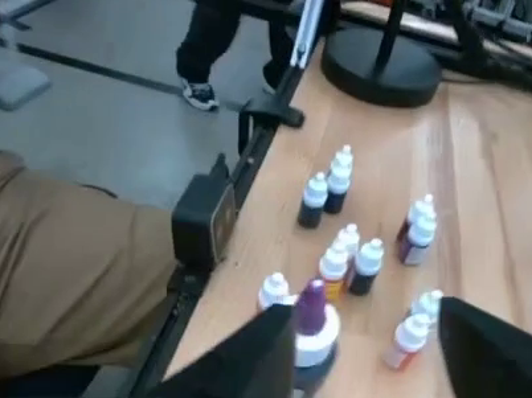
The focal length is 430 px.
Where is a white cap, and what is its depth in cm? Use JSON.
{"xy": [371, 255], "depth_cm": 28.4}
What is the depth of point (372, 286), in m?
0.307
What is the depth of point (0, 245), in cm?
52.2
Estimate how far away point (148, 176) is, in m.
1.540
